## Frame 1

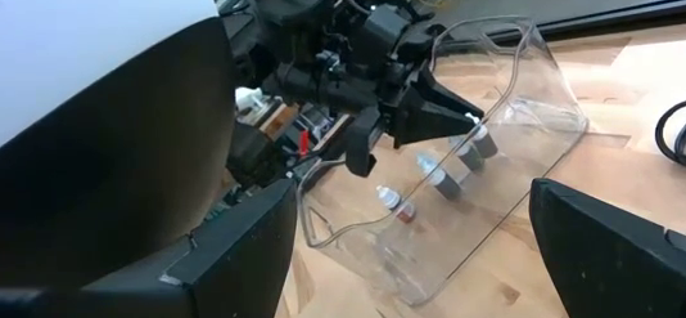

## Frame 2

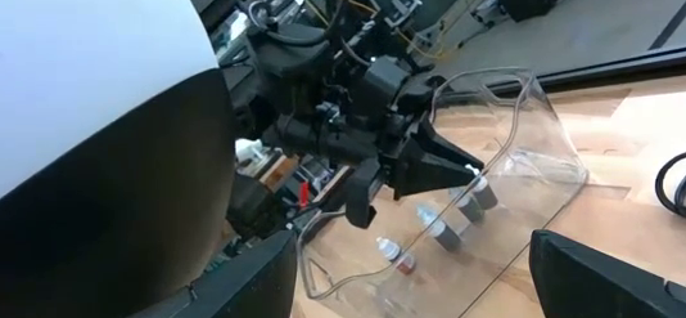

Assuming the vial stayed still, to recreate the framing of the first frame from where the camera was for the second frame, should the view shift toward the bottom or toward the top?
toward the bottom
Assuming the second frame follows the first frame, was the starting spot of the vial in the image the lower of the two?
no
